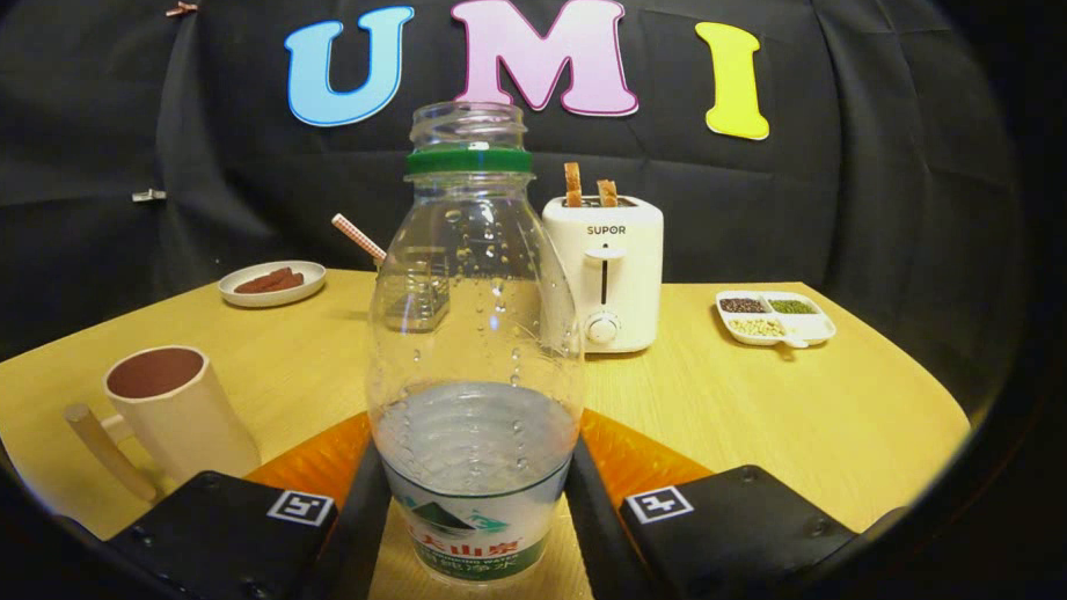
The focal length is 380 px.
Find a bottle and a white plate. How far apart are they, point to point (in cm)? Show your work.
Bottle: pixel (476, 339), depth ≈ 9.0 cm
White plate: pixel (250, 299), depth ≈ 52.3 cm
Offset across the image ≈ 37.1 cm
Depth offset = 52.3 − 9.0 = 43.3 cm
Distance = √(offset across the image² + depth offset²) = √(37.1² + 43.3²) = 57.0 cm
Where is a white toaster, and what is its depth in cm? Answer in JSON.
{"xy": [611, 239], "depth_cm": 33.3}
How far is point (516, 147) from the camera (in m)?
0.10
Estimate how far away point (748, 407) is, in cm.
23.5
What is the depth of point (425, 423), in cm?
9.0
